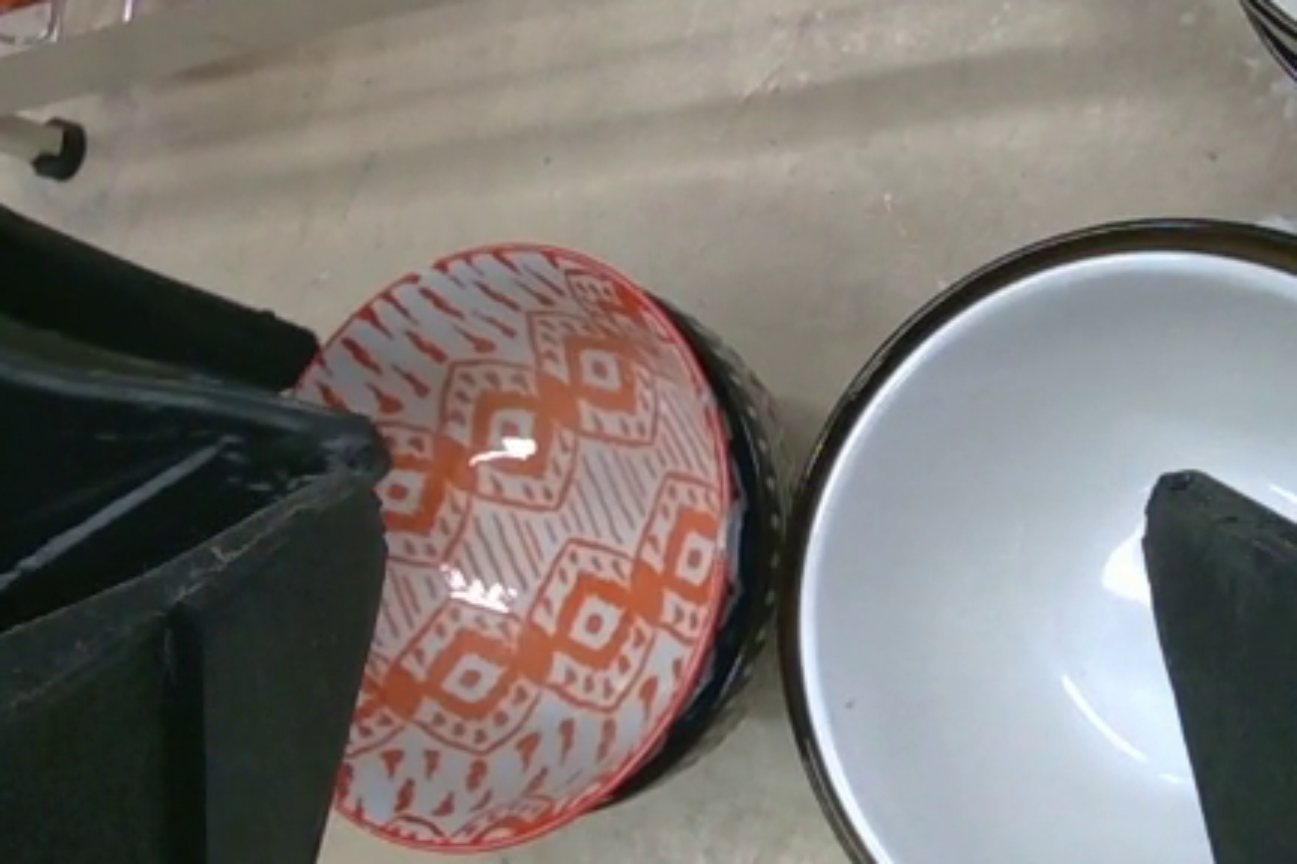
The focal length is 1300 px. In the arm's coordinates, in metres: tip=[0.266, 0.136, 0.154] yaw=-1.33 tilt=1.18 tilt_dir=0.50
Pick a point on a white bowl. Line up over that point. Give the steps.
White bowl: pixel (1146, 351)
Going straight down, the gripper lands at: (1066, 547)
Gap right in the image ≈ 0.022 m
Gap up in the image ≈ 0.030 m
Image right, in the arm's axes = (cos(yaw), sin(yaw)) = (cos(-1.33), sin(-1.33)) = (0.238, -0.971)
Image up, in the arm's axes = (-sin(yaw), cos(yaw)) = (0.971, 0.238)
Move = gap right * image right + gap up * image up = 0.022 * (0.238, -0.971) + 0.030 * (0.971, 0.238) = (0.034, -0.014) m
Target = tip + move = (0.266, 0.136) + (0.034, -0.014) = (0.300, 0.122) m
Length of the move = sqrt(0.034^2 + (-0.014)^2) = 0.037 m
Already lined up (within 0.02 m)? 0.037 >= 0.02, so no
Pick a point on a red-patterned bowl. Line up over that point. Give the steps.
Red-patterned bowl: pixel (512, 360)
Going straight down, the gripper lands at: (1066, 547)
Gap right in the image ≈ -0.112 m
Gap up in the image ≈ 0.042 m
Image right, in the arm's axes = (cos(yaw), sin(yaw)) = (cos(-1.33), sin(-1.33)) = (0.238, -0.971)
Image up, in the arm's axes = (-sin(yaw), cos(yaw)) = (0.971, 0.238)
Move = gap right * image right + gap up * image up = -0.112 * (0.238, -0.971) + 0.042 * (0.971, 0.238) = (0.014, 0.119) m
Target = tip + move = (0.266, 0.136) + (0.014, 0.119) = (0.280, 0.255) m
Length of the move = sqrt(0.014^2 + 0.119^2) = 0.120 m
Already lined up (within 0.02 m)? 0.120 >= 0.02, so no
